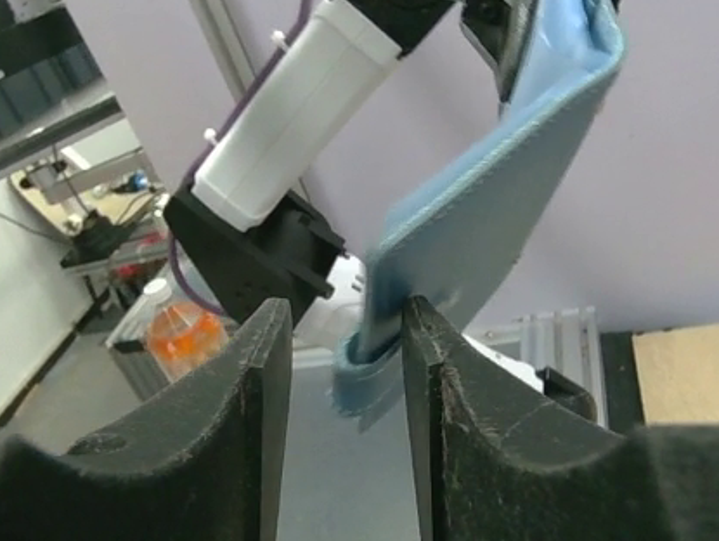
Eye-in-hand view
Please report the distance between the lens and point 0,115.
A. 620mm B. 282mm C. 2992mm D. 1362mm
C. 2992mm
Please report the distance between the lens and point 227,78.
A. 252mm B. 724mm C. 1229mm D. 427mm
B. 724mm
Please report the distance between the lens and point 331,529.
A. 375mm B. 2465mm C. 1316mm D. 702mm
D. 702mm
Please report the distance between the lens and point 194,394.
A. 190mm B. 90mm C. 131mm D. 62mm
B. 90mm
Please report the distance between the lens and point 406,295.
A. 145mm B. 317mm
A. 145mm
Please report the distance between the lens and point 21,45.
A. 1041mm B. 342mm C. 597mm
A. 1041mm
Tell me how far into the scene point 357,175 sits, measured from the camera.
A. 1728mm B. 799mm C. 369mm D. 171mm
B. 799mm
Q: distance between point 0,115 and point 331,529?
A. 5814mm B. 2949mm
B. 2949mm
